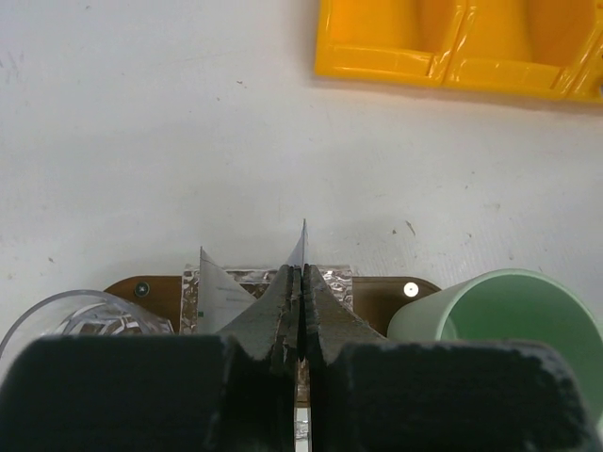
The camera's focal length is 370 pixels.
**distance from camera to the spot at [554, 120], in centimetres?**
Approximately 37.4 cm

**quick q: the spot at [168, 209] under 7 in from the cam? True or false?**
False

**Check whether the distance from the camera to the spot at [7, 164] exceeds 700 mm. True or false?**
False

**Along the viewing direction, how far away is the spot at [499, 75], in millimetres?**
Approximately 339 mm

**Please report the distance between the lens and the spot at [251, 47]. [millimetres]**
Approximately 371 mm

